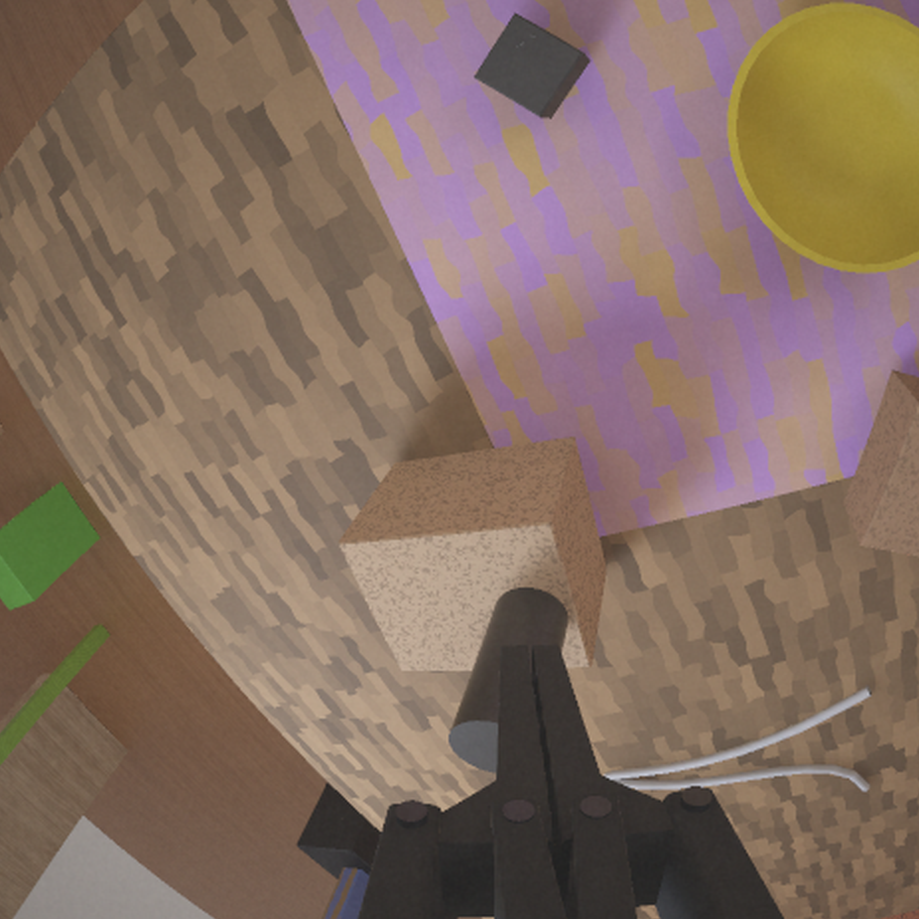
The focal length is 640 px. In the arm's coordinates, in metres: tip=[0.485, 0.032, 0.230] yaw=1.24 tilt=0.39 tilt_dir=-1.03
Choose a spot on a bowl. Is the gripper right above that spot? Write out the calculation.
Bowl: pixel (854, 137)
Spot straight below the gripper: (596, 400)
Gap right in the image ≈ 0.089 m
Gap up in the image ≈ 0.118 m
Image right, in the arm's axes = (cos(yaw), sin(yaw)) = (cos(1.24), sin(1.24)) = (0.325, 0.946)
Image up, in the arm's axes = (-sin(yaw), cos(yaw)) = (-0.946, 0.325)
Move = gap right × image right + gap up × image up = 0.089 × (0.325, 0.946) + 0.118 × (-0.946, 0.325) = (-0.083, 0.123) m
Target = tip + move = (0.485, 0.032) + (-0.083, 0.123) = (0.402, 0.155) m
Length of the move = √((-0.083)² + 0.123²) = 0.148 m
Lined up (within 0.02 m)? 0.148 ≥ 0.02, so no
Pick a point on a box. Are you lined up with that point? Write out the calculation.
Box: pixel (477, 548)
Spot straight below the gripper: (596, 400)
Gap right in the image ≈ -0.034 m
Gap up in the image ≈ -0.034 m
Image right, in the arm's axes = (cos(yaw), sin(yaw)) = (cos(1.24), sin(1.24)) = (0.325, 0.946)
Image up, in the arm's axes = (-sin(yaw), cos(yaw)) = (-0.946, 0.325)
Move = gap right × image right + gap up × image up = -0.034 × (0.325, 0.946) + (-0.034) × (-0.946, 0.325) = (0.021, -0.043) m
Target = tip + move = (0.485, 0.032) + (0.021, -0.043) = (0.506, -0.011) m
Length of the move = √(0.021² + (-0.043)²) = 0.048 m
Lined up (within 0.02 m)? 0.048 ≥ 0.02, so no
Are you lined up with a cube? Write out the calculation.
Cube: pixel (532, 66)
Spot straight below the gripper: (596, 400)
Gap right in the image ≈ -0.025 m
Gap up in the image ≈ 0.131 m
Image right, in the arm's axes = (cos(yaw), sin(yaw)) = (cos(1.24), sin(1.24)) = (0.325, 0.946)
Image up, in the arm's axes = (-sin(yaw), cos(yaw)) = (-0.946, 0.325)
Move = gap right × image right + gap up × image up = -0.025 × (0.325, 0.946) + 0.131 × (-0.946, 0.325) = (-0.132, 0.019) m
Target = tip + move = (0.485, 0.032) + (-0.132, 0.019) = (0.353, 0.051) m
Length of the move = √((-0.132)² + 0.019²) = 0.133 m
Lined up (within 0.02 m)? 0.133 ≥ 0.02, so no
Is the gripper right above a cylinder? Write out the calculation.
Cylinder: pixel (479, 703)
Spot straight below the gripper: (596, 400)
Gap right in the image ≈ -0.019 m
Gap up in the image ≈ -0.050 m
Image right, in the arm's axes = (cos(yaw), sin(yaw)) = (cos(1.24), sin(1.24)) = (0.325, 0.946)
Image up, in the arm's axes = (-sin(yaw), cos(yaw)) = (-0.946, 0.325)
Move = gap right × image right + gap up × image up = -0.019 × (0.325, 0.946) + (-0.050) × (-0.946, 0.325) = (0.041, -0.034) m
Target = tip + move = (0.485, 0.032) + (0.041, -0.034) = (0.526, -0.002) m
Length of the move = √(0.041² + (-0.034)²) = 0.053 m
Lined up (within 0.02 m)? 0.053 ≥ 0.02, so no
